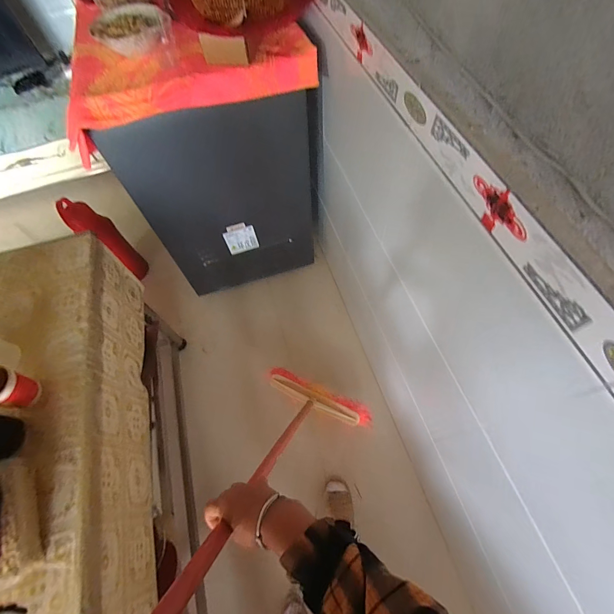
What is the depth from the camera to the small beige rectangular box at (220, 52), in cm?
70.9
